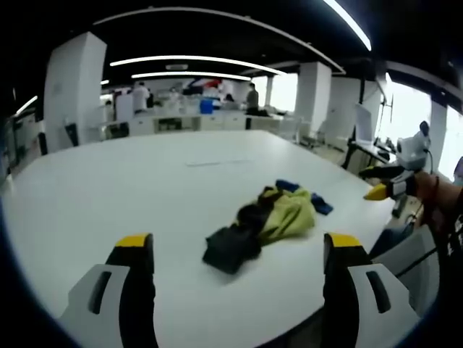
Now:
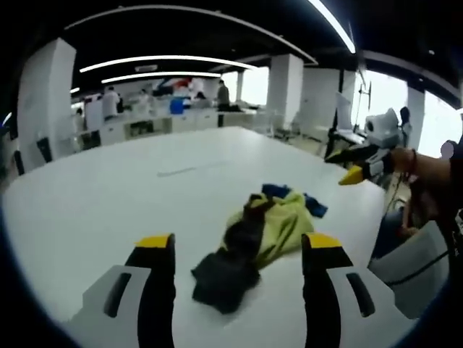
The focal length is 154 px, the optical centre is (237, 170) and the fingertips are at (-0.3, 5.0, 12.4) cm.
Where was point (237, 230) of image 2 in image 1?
[249, 213]
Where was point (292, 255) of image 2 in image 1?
[292, 240]
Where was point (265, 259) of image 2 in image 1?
[268, 238]
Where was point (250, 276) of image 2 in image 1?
[254, 249]
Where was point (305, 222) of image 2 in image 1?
[308, 214]
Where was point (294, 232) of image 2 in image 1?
[296, 220]
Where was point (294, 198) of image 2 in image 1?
[301, 193]
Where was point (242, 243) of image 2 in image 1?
[251, 221]
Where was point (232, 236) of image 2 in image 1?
[244, 214]
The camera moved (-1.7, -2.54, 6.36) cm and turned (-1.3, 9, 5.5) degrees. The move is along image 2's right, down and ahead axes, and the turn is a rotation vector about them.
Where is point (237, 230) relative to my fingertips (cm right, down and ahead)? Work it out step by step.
Same point in image 1: (249, 213)
Lens distortion: too large to triangulate
Estimated depth: about 23.6 cm
Right of the camera: about 0.1 cm
Down from the camera: about 9.8 cm
From the fingertips = (right, down, depth) - fingertips = (0.1, 9.8, 23.6) - (-0.3, 5.0, 12.4) = (0.4, 4.8, 11.2) cm
Between the fingers? no
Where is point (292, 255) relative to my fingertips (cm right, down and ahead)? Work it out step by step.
Same point in image 1: (292, 240)
Lens distortion: too large to triangulate
Estimated depth: about 23.7 cm
Right of the camera: about 10.1 cm
Down from the camera: about 15.5 cm
From the fingertips = (right, down, depth) - fingertips = (10.1, 15.5, 23.7) - (-0.3, 5.0, 12.4) = (10.4, 10.5, 11.3) cm
Between the fingers? no
